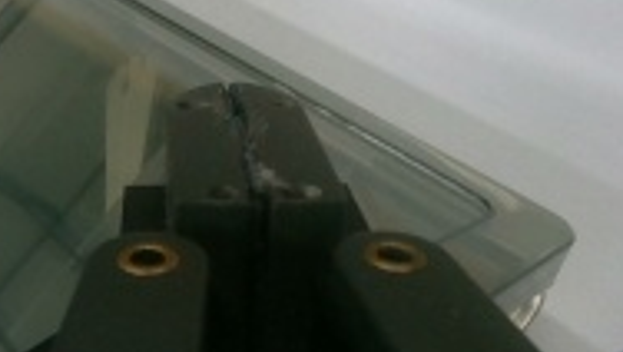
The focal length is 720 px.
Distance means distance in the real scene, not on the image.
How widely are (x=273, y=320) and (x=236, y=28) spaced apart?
0.19m

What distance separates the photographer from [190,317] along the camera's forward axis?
67 millimetres

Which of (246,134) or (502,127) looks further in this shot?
(502,127)

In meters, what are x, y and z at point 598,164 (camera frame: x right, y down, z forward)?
(0.076, -0.003, 0.213)

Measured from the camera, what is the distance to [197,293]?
7.1cm

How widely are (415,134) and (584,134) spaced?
0.04 metres

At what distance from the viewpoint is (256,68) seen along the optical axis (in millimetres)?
251

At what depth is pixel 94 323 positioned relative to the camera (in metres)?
0.07

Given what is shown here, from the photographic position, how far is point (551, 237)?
0.673ft

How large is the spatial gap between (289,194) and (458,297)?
23 millimetres

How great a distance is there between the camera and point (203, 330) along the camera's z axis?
0.07 meters

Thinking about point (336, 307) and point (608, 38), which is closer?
point (336, 307)

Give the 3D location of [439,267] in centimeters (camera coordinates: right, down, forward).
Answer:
(1.3, 1.0, 8.0)

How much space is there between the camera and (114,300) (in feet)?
0.23

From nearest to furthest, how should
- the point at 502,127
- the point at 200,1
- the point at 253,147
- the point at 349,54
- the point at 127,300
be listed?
the point at 127,300 → the point at 253,147 → the point at 502,127 → the point at 349,54 → the point at 200,1

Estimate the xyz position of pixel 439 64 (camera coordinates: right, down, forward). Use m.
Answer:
(0.039, -0.035, 0.239)

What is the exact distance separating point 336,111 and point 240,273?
0.15 m

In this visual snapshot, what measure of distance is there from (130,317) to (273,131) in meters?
0.05

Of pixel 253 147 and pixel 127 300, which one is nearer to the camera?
pixel 127 300

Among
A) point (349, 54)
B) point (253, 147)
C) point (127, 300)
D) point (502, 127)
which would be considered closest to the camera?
point (127, 300)

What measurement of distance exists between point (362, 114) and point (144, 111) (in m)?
0.07

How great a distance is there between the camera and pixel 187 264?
0.07m

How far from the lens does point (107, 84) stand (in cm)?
23.3
